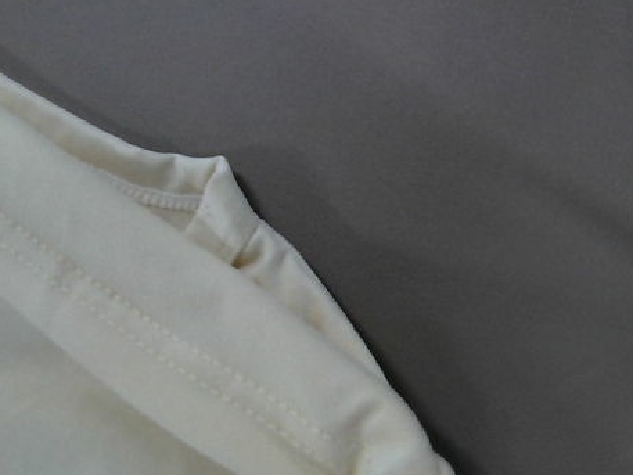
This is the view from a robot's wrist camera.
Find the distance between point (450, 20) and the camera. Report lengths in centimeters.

17.5 centimeters from the camera.

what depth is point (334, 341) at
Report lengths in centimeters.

Somewhere near 18.3 centimeters.

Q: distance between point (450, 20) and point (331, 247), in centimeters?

approx 7.2 centimeters

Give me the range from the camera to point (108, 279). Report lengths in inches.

Somewhere near 7.3 inches.

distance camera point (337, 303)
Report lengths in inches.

Maybe 7.4 inches.

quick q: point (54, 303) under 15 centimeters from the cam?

no

